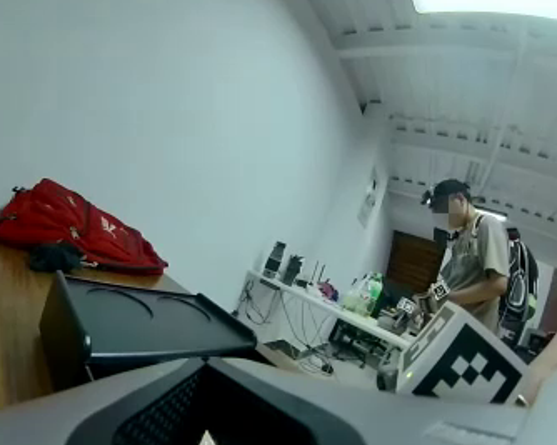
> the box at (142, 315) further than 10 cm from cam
yes
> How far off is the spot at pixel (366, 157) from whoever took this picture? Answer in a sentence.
It's 271 cm away.
